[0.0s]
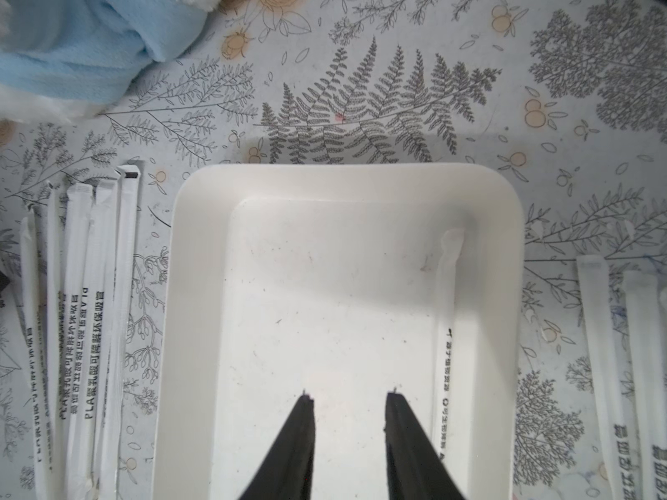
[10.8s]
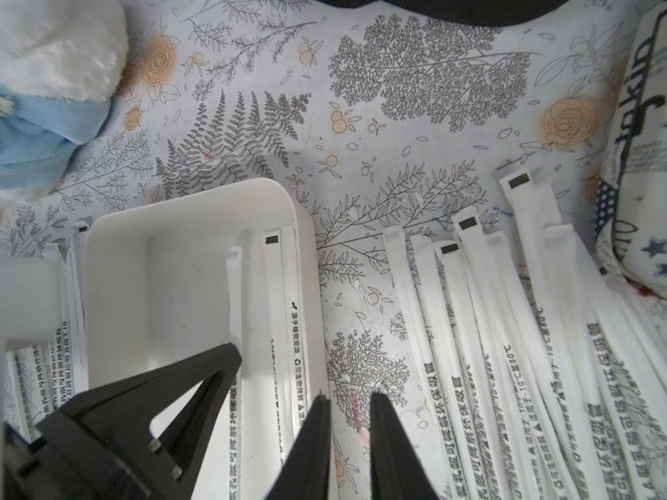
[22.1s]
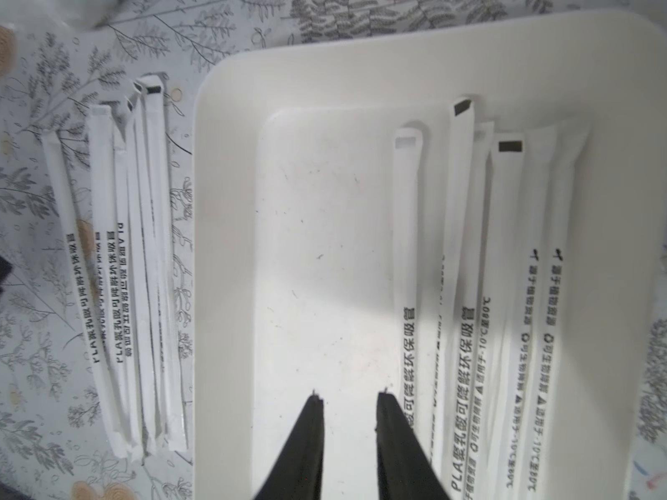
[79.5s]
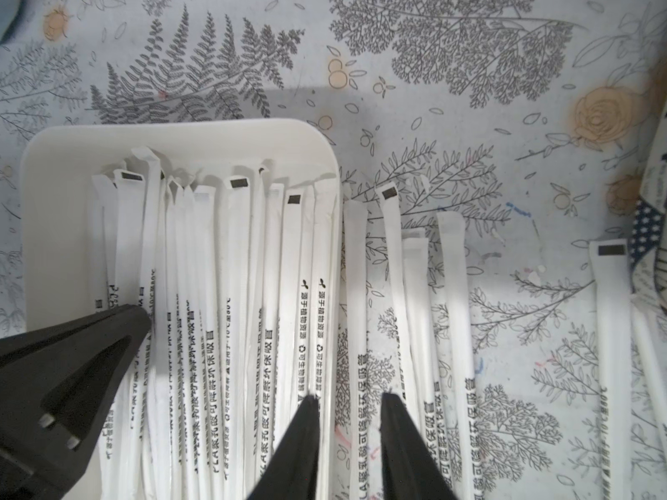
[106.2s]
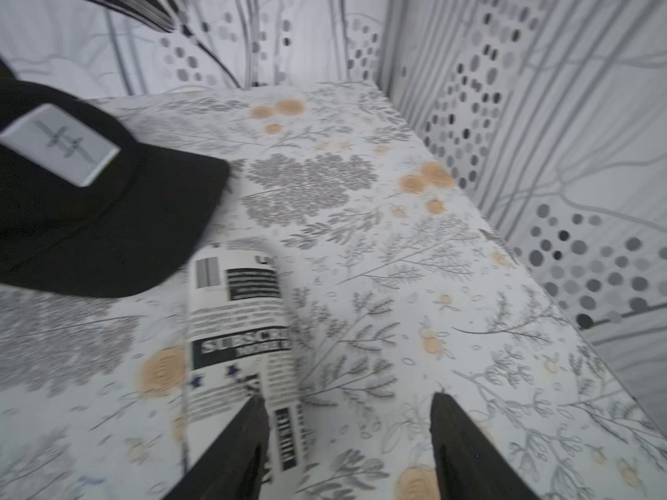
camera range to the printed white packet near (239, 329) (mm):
176
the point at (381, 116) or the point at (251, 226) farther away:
point at (381, 116)
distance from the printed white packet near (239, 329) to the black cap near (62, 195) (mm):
161
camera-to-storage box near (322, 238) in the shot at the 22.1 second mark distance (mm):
162
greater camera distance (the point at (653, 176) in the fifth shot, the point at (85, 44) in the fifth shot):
point at (85, 44) in the fifth shot
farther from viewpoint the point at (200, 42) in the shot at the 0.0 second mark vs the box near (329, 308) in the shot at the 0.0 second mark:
point at (200, 42) in the shot at the 0.0 second mark
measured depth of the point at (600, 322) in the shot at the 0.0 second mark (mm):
143
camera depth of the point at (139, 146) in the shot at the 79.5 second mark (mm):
172
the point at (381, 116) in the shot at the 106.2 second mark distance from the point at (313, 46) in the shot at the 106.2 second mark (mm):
143
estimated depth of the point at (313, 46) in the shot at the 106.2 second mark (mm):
414
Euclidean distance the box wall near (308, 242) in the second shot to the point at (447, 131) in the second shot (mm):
112
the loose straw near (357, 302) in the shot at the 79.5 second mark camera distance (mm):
168
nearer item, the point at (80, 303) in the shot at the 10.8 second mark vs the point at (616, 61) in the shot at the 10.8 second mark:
point at (616, 61) in the shot at the 10.8 second mark
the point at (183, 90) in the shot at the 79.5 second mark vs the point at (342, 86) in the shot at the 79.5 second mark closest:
point at (342, 86) in the shot at the 79.5 second mark
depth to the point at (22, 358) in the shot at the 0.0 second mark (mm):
251
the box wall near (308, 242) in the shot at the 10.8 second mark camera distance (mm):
185
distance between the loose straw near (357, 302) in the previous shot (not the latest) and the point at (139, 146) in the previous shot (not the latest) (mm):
155
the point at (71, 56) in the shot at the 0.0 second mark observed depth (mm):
168
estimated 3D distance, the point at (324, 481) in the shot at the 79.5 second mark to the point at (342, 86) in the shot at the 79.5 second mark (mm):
223
